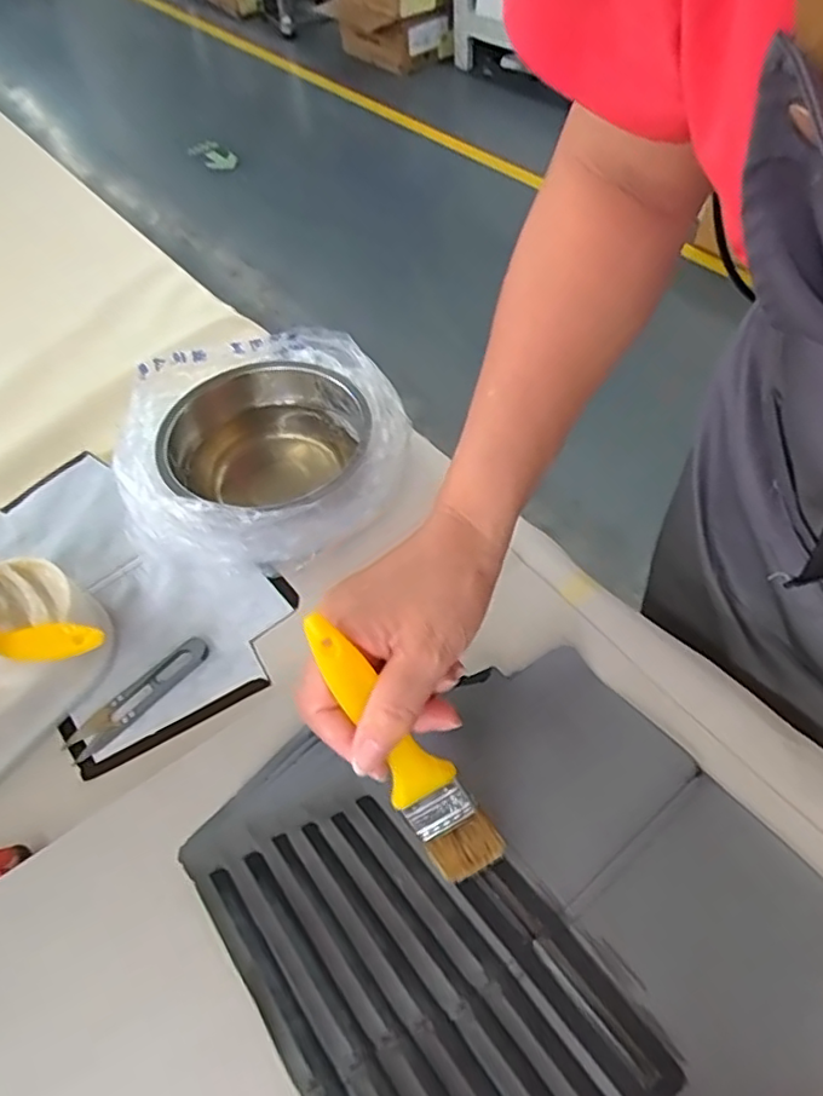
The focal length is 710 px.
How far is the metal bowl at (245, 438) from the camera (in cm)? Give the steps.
Edge pixels: (114, 450), (407, 448)
Real span ~ 22.6 cm
Apparent span = sqrt((407 - 114)**2 + (450 - 448)**2) = 293 px
Distance from the camera = focal length * real span / apparent span = 710 * 22.6 / 293 = 54.8 cm
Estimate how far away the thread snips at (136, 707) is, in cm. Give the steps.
Edge pixels: (72, 754), (205, 642)
Real span ~ 11.3 cm
Apparent span = sqrt((205 - 72)**2 + (754 - 642)**2) = 174 px
Distance from the camera = focal length * real span / apparent span = 710 * 11.3 / 174 = 46.1 cm
